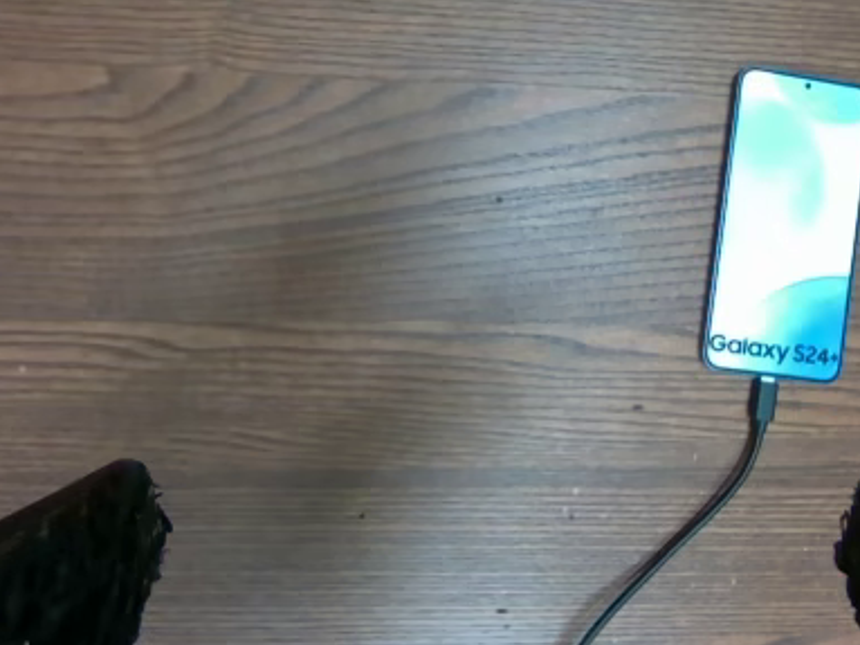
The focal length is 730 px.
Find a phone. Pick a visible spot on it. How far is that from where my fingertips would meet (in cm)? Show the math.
Where the fingertips would meet: pixel (509, 504), depth: about 9.5 cm
Phone: pixel (780, 277), depth: about 38.1 cm
Ahead = object depth - fingertip depth = 38.1 - 9.5 = 28.6 cm
Right of the fingertips: about 13.9 cm
Down from the fingertips: about -1.7 cm
Straight-line distance = sqrt(ahead^2 + right^2 + down^2) = sqrt(28.6^2 + 13.9^2 + (-1.7)^2) = 31.8 cm
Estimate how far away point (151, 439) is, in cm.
35.3
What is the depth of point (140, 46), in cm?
35.6
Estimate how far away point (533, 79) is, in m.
0.377
